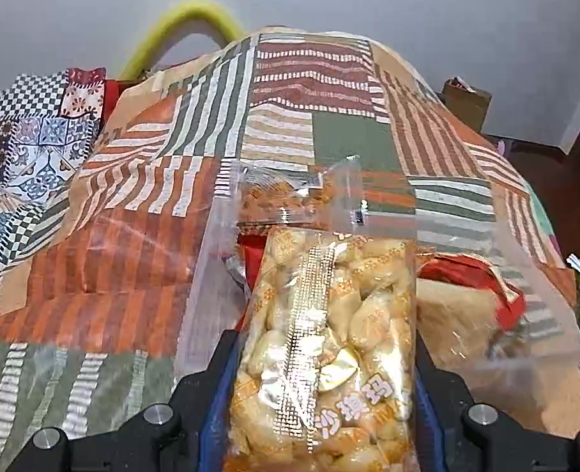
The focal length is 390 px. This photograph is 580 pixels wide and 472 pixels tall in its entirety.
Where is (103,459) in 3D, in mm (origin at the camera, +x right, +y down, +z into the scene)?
(-39, 45, 65)

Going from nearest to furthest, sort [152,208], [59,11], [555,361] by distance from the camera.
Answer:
1. [555,361]
2. [152,208]
3. [59,11]

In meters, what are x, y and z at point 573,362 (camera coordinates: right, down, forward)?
(0.178, 0.081, 0.192)

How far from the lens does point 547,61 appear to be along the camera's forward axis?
1.567 metres

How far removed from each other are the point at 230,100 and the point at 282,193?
0.284 meters

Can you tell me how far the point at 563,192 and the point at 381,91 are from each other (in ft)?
6.116

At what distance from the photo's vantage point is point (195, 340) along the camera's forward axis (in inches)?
7.50

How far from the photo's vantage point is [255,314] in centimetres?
10.5

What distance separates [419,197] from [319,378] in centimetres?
36.9

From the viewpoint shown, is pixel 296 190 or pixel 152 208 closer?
pixel 296 190

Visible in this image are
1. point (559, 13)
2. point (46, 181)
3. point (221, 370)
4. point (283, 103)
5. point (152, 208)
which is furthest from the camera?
point (559, 13)

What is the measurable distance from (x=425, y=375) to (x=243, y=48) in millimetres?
636

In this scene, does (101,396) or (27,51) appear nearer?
(101,396)

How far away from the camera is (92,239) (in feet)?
1.072

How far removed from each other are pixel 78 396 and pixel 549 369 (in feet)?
0.981

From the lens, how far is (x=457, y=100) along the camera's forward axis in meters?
1.367

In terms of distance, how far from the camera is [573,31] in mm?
1435

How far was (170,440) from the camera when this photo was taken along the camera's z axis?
0.072 m

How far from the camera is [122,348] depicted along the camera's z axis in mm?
249

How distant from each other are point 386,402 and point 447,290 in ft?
0.347

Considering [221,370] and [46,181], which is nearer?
[221,370]

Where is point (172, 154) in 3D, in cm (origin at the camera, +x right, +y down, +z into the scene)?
(-13.4, -9.2, 42.8)

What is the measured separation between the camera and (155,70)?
1.374m
